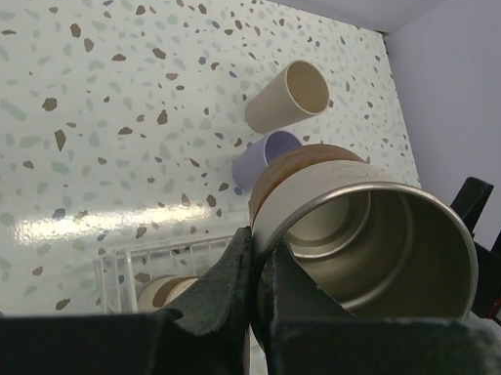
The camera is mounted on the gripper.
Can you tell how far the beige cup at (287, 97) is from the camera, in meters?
roughly 0.537 meters
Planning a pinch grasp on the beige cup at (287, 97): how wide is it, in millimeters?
roughly 74 millimeters
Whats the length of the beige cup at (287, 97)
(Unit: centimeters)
roughly 14.0 centimeters
